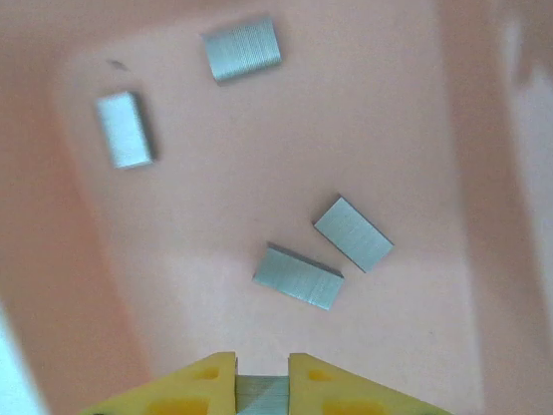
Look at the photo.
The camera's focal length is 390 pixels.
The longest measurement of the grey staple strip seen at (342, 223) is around 0.9 inches.
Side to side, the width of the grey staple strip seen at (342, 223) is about 0.5 inches.
